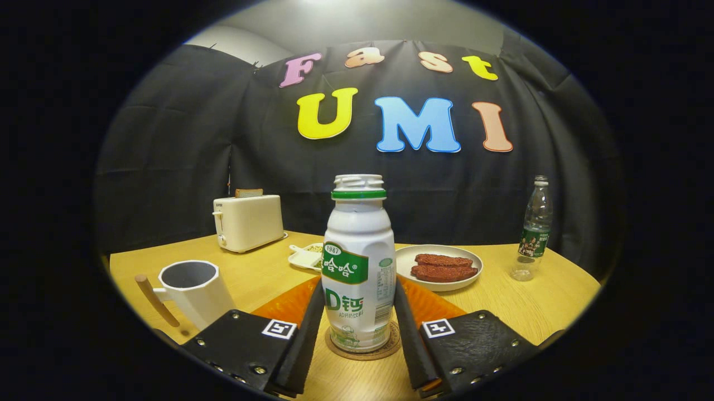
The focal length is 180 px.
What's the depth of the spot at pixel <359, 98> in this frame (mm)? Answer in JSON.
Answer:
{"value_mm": 684}
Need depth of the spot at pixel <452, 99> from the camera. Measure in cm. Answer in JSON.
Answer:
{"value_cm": 58.7}
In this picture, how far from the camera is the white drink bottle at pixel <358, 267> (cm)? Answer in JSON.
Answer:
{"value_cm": 10.4}
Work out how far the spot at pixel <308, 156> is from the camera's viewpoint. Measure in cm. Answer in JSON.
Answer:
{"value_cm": 77.4}
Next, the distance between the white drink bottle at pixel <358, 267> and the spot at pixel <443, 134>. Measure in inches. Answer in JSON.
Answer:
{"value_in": 28.3}
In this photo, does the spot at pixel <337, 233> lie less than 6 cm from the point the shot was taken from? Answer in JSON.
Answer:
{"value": false}
